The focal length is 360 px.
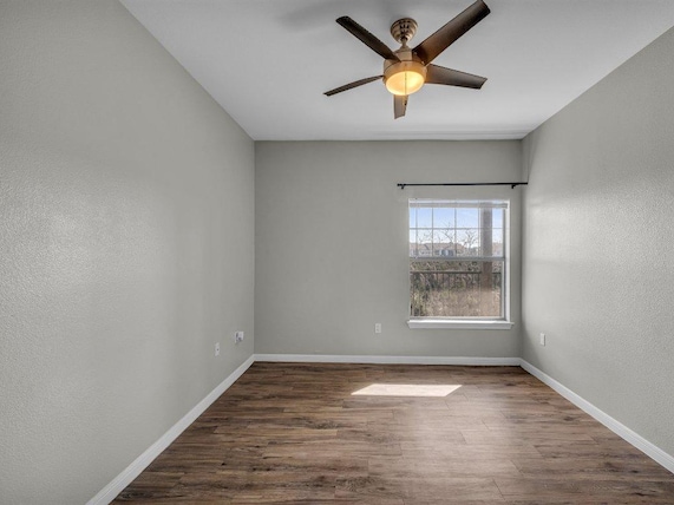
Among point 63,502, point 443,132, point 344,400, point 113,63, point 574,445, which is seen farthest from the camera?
point 443,132

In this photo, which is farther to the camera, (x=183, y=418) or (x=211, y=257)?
(x=211, y=257)

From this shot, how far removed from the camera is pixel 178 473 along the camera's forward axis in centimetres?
220

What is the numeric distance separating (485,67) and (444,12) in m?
0.76

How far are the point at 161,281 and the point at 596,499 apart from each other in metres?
2.84

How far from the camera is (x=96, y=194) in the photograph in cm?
187

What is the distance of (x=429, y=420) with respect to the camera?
281 centimetres

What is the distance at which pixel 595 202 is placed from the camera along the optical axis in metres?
2.85

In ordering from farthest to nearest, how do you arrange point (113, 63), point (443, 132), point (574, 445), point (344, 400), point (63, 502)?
point (443, 132)
point (344, 400)
point (574, 445)
point (113, 63)
point (63, 502)

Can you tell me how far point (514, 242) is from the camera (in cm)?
416

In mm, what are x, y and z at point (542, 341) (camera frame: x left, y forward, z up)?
(-2143, 3684, -929)

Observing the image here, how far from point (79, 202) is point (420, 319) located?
3530 millimetres

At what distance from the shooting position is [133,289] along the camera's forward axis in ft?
7.02

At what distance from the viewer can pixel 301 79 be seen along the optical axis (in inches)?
111

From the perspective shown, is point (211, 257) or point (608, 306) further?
point (211, 257)

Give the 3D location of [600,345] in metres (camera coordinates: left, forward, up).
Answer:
(-2.09, 2.78, -0.73)

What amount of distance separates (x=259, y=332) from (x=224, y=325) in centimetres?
89

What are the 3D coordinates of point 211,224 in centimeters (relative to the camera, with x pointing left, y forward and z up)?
(109, 324, 24)

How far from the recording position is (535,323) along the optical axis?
12.6ft

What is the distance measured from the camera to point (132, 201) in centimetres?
215

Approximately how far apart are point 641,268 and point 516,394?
1584mm

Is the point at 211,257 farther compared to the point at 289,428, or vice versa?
the point at 211,257

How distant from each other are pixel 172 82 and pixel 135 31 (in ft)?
1.38
